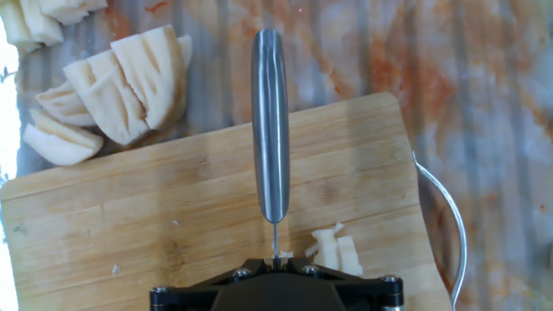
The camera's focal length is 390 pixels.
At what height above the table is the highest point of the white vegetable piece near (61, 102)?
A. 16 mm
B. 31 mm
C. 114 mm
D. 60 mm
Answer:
B
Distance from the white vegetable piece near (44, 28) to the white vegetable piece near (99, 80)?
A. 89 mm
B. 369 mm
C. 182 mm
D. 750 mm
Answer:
A
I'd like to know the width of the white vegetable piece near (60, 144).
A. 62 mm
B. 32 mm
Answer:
B
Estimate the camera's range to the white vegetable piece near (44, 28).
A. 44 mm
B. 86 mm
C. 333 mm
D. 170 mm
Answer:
C
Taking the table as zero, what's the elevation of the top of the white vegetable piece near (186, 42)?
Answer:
20 mm
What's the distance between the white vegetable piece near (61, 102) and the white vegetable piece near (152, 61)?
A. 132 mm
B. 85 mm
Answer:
B
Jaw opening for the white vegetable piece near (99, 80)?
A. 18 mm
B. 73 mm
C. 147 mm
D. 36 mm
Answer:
D
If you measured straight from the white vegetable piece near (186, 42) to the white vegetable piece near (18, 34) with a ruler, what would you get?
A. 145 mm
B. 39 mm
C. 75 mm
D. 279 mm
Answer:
A
